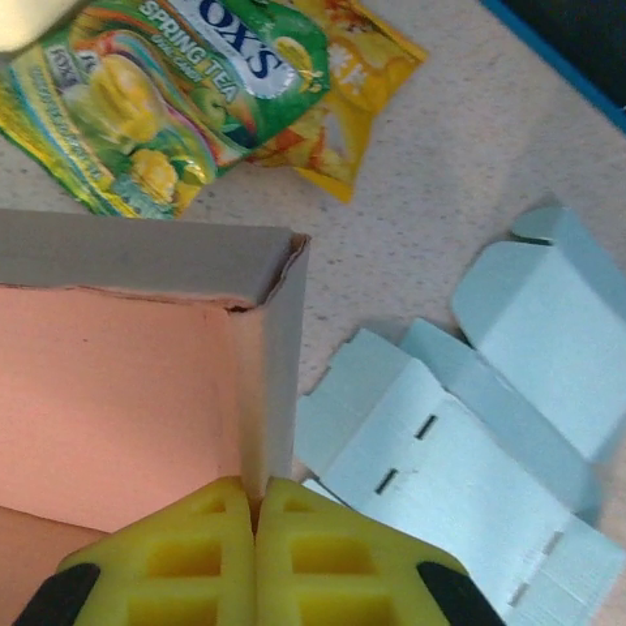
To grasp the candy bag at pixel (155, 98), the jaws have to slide left.
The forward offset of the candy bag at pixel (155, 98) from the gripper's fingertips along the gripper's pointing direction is 8.9 in.
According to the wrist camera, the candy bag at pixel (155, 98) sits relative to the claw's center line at 2.3 in up.
